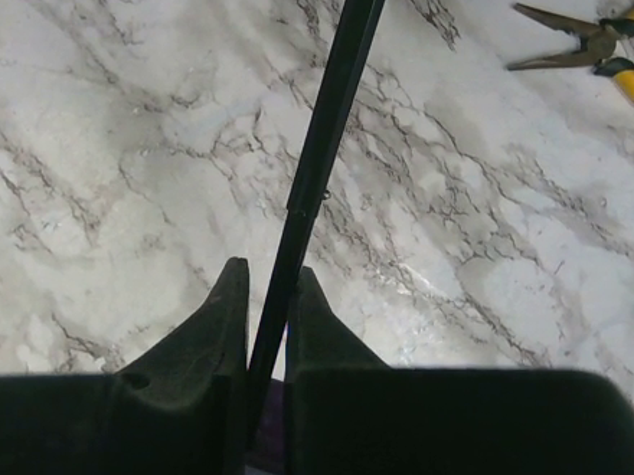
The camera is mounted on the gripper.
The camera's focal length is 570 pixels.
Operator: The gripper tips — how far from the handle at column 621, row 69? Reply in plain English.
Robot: From the end effector fingertips to the handle at column 621, row 69 it is 32.1 centimeters.
